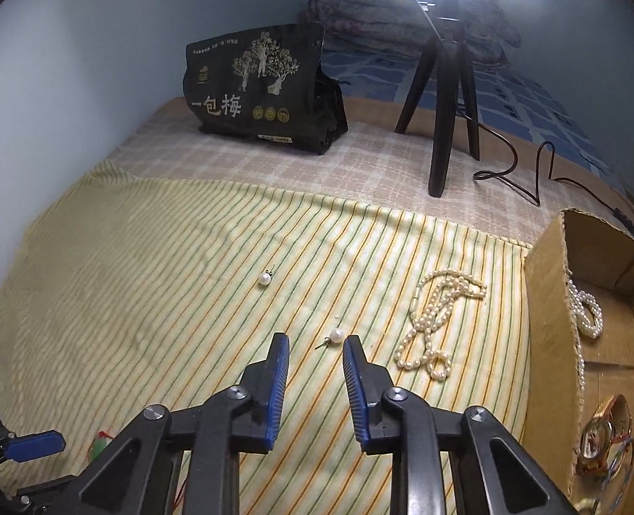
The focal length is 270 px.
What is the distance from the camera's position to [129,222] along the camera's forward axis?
0.248 meters

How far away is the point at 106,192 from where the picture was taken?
11.53 inches

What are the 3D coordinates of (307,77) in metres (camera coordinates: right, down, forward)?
(-0.008, -0.180, 0.231)

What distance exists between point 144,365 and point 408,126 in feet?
1.291

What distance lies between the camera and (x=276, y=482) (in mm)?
108

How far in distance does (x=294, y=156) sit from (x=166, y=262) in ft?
0.576

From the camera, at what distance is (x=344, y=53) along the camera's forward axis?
0.758 m

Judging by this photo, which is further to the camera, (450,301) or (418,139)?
(418,139)

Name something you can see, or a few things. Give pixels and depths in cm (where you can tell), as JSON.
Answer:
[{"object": "pearl necklace", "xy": [436, 320]}, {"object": "open cardboard box", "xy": [545, 298], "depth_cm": 12.5}, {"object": "pearl earring", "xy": [333, 337], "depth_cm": 15.8}, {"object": "striped yellow cloth", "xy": [141, 271], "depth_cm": 20.4}]

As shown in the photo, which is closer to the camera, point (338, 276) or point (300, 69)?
point (338, 276)

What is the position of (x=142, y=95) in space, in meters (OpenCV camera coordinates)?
(-0.355, -0.341, 0.406)

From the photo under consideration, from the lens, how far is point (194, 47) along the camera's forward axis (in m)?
0.275

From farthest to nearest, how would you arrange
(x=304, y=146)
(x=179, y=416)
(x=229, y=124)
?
1. (x=229, y=124)
2. (x=304, y=146)
3. (x=179, y=416)

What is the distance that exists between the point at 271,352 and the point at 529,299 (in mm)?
182

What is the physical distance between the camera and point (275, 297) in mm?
181

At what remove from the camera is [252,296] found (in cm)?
18.3

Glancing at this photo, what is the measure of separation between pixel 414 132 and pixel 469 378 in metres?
0.304

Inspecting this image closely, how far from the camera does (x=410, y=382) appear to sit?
0.454 feet
